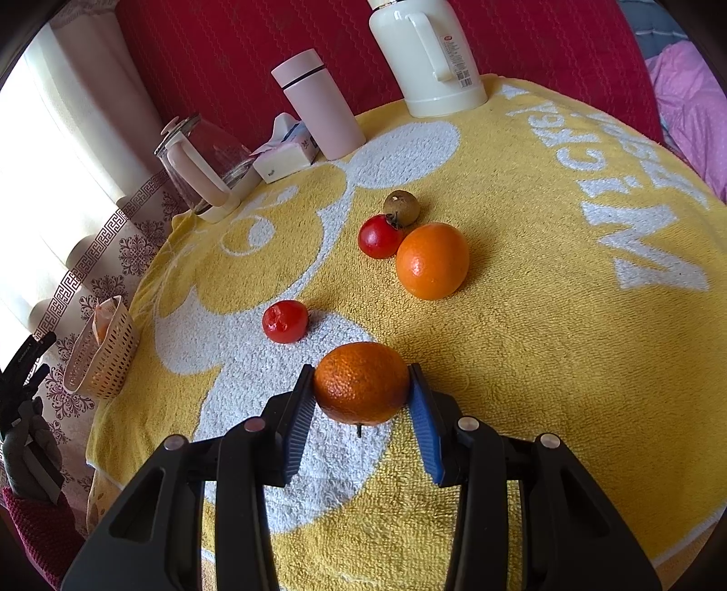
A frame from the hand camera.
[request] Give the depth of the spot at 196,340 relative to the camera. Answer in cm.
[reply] 23.6 centimetres from the camera.
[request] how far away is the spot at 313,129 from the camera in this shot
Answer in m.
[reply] Looks like 0.322 metres.
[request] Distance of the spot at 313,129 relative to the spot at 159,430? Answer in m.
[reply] That's roughly 0.390 metres.
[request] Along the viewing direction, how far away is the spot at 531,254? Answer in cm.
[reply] 13.3 centimetres from the camera.
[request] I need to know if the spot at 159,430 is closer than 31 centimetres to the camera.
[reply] Yes
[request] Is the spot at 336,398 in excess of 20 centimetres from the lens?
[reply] No
